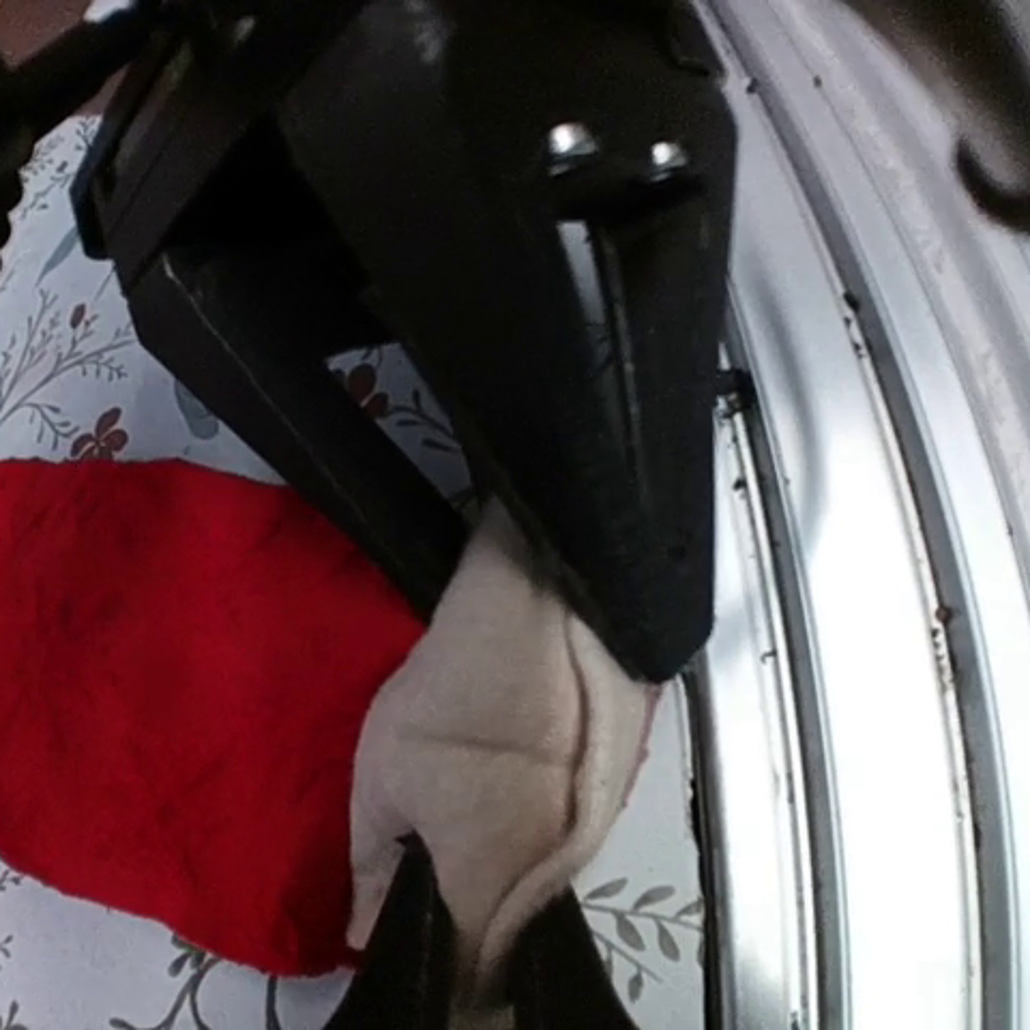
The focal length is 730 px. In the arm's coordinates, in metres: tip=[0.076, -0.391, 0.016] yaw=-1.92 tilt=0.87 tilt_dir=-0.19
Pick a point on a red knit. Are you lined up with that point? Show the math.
Red knit: at (116, 664)
Where the gripper would land if it went straight down: (482, 874)
Error right in the picture ≈ -0.070 m
Error up in the picture ≈ 0.032 m
Picture right, in the arm's axes = (cos(yaw), sin(yaw)) = (cos(-1.92), sin(-1.92)) = (-0.342, -0.940)
Picture up, in the arm's axes = (-sin(yaw), cos(yaw)) = (0.940, -0.342)
Move = error right × picture right + error up × picture up = -0.070 × (-0.342, -0.940) + 0.032 × (0.940, -0.342) = (0.054, 0.055) m
Goal = tip + move = (0.076, -0.391) + (0.054, 0.055) = (0.130, -0.336) m
Length of the move = √(0.054² + 0.055²) = 0.077 m
Lined up (within 0.02 m)? 0.077 ≥ 0.02, so no
